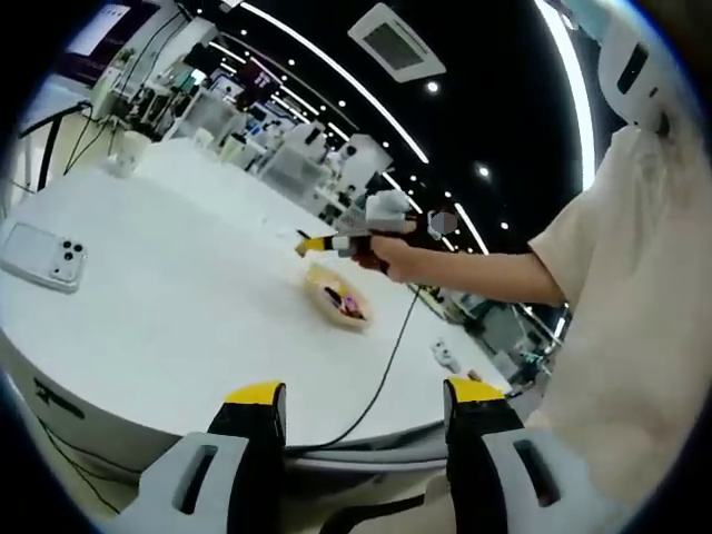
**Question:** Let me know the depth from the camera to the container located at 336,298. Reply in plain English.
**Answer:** The container located at 336,298 is at a depth of 52.6 centimetres.

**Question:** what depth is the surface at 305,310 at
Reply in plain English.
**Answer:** The distance from the camera to the surface at 305,310 is 44.4 centimetres.

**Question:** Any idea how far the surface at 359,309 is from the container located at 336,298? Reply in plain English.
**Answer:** The distance of the surface at 359,309 from the container located at 336,298 is about 9.5 centimetres.

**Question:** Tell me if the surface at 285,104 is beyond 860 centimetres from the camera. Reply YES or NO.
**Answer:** NO

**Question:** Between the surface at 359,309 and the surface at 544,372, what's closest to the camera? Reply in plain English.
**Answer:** Out of the surface at 359,309 and the surface at 544,372, closest to the camera is the surface at 359,309.

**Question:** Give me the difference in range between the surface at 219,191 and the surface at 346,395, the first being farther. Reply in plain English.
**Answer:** Seen from the camera, the surface at 219,191 lies further off than the surface at 346,395 by about 26.2 centimetres.

